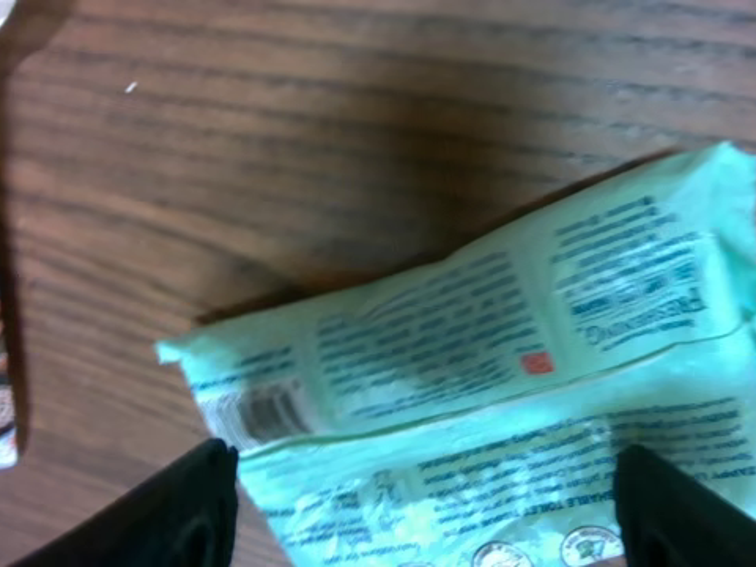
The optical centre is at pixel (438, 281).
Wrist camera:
1. Taking the point where the gripper's fingers meet when closed as the origin, give the x, y, z location of the barcode in inches along the camera axes, x right, y down, z forward.
-1.5, -0.3, 0.4
2. Where in 3D space is the packet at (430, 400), relative to the camera? Use the camera axes x right, y down, z forward and give the answer in inches.
-0.1, 0.9, 3.8
